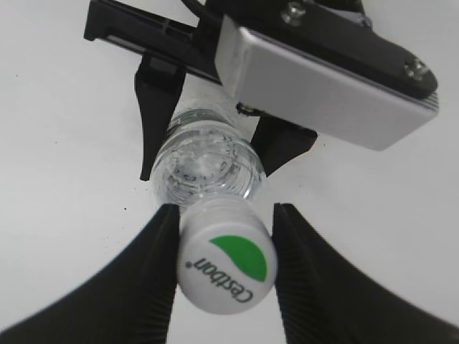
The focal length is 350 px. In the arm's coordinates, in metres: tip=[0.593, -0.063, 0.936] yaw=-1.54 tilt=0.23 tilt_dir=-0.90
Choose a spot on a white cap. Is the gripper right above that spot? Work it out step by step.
White cap: pixel (226, 263)
Spot straight below the gripper: (227, 232)
Offset right in the picture ≈ -0.005 m
Offset up in the picture ≈ 0.002 m
Picture right, in the arm's axes = (cos(yaw), sin(yaw)) = (cos(-1.54), sin(-1.54)) = (0.031, -1.000)
Picture up, in the arm's axes = (-sin(yaw), cos(yaw)) = (1.000, 0.031)
Move = offset right × picture right + offset up × picture up = -0.005 × (0.031, -1.000) + 0.002 × (1.000, 0.031) = (0.002, 0.005) m
New position = tip + move = (0.593, -0.063) + (0.002, 0.005) = (0.595, -0.058) m
Distance to move = √(0.002² + 0.005²) = 0.005 m
Lined up (within 0.02 m)? 0.005 < 0.02, so yes
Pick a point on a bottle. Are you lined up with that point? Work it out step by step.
Bottle: pixel (198, 168)
Spot straight below the gripper: (227, 232)
Offset right in the picture ≈ -0.005 m
Offset up in the picture ≈ 0.008 m
Picture right, in the arm's axes = (cos(yaw), sin(yaw)) = (cos(-1.54), sin(-1.54)) = (0.031, -1.000)
Picture up, in the arm's axes = (-sin(yaw), cos(yaw)) = (1.000, 0.031)
Move = offset right × picture right + offset up × picture up = -0.005 × (0.031, -1.000) + 0.008 × (1.000, 0.031) = (0.008, 0.005) m
New position = tip + move = (0.593, -0.063) + (0.008, 0.005) = (0.601, -0.058) m
Distance to move = √(0.008² + 0.005²) = 0.009 m
Lined up (within 0.02 m)? 0.009 < 0.02, so yes
